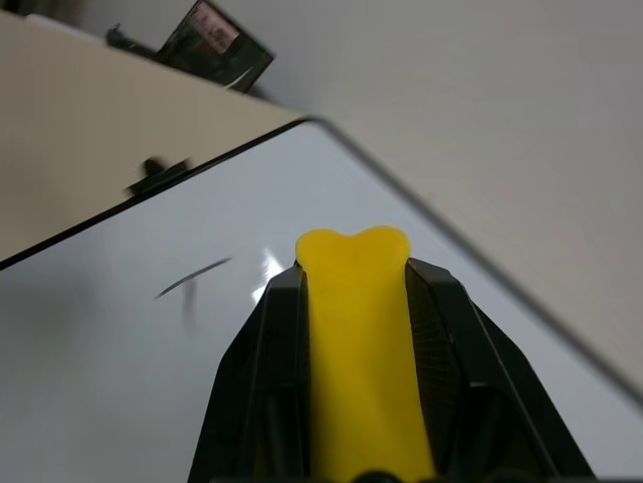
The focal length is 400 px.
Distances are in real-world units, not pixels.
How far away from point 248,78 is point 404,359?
0.736m

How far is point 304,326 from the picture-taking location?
7.5cm

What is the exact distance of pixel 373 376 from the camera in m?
0.084

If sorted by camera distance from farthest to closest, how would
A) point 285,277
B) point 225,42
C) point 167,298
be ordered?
point 225,42
point 167,298
point 285,277

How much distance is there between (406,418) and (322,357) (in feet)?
0.069

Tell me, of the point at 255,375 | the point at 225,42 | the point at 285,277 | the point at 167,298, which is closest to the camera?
the point at 255,375

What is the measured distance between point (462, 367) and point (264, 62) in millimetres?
741

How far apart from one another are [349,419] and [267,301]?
29 millimetres

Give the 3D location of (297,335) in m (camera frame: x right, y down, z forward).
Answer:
(-0.003, 0.017, 0.070)

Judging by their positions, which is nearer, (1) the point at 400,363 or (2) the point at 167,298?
(1) the point at 400,363

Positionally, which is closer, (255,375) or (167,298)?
(255,375)

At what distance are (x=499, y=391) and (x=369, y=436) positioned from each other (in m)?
0.029

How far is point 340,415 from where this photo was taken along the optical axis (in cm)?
8.0

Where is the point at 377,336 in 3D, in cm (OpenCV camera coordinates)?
(1.4, 2.1, 8.9)

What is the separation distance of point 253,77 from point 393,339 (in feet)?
2.389

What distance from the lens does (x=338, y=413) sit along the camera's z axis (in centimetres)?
8.1

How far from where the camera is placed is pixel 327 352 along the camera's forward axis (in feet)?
0.287

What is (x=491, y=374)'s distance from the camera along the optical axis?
0.206 feet

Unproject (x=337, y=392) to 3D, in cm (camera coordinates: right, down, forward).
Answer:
(0.4, 3.2, 8.2)

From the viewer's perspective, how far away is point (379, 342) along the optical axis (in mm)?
88

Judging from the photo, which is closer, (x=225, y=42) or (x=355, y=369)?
(x=355, y=369)

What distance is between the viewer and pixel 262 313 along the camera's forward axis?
0.251 feet

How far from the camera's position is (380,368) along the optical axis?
8.4 cm
